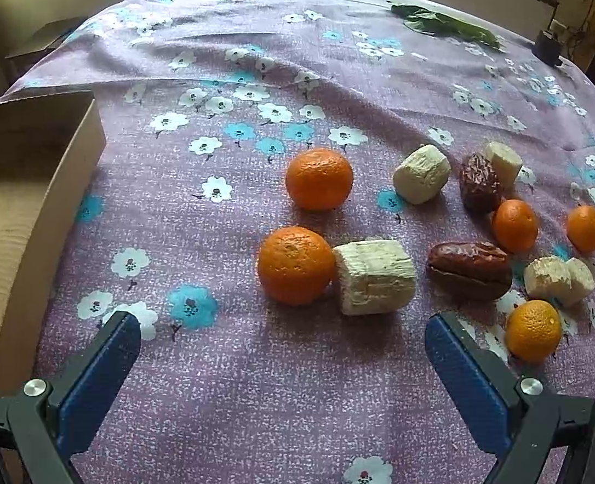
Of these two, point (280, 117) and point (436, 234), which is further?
point (280, 117)

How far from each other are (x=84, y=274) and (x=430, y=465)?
0.631ft

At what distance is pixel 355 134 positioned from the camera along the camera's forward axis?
23.4 cm

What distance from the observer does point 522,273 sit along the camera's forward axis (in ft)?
0.593

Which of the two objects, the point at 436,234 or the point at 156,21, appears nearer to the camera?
the point at 436,234

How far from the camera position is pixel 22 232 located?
147 millimetres

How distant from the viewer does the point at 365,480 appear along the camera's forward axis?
114mm

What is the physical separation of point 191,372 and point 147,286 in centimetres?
4.9

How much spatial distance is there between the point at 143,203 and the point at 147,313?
7.0 centimetres

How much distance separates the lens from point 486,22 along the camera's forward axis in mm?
506

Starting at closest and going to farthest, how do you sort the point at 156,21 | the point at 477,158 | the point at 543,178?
1. the point at 477,158
2. the point at 543,178
3. the point at 156,21

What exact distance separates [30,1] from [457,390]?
6.442ft

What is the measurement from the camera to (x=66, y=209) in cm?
14.4

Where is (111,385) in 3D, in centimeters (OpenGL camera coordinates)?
(-5.4, -4.4, -8.3)

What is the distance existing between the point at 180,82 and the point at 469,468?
12.54 inches

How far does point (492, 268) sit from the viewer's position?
5.90 inches

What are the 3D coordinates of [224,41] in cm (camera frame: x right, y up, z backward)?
(-7.6, 20.9, -30.1)

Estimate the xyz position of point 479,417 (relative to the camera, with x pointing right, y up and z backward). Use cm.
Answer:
(4.8, -4.7, -7.1)

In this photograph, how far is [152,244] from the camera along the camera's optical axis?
167mm

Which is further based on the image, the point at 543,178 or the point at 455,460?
the point at 543,178

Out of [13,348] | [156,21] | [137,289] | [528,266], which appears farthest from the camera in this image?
[156,21]

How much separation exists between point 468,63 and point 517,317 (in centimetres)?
35.0

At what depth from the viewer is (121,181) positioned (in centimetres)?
18.8
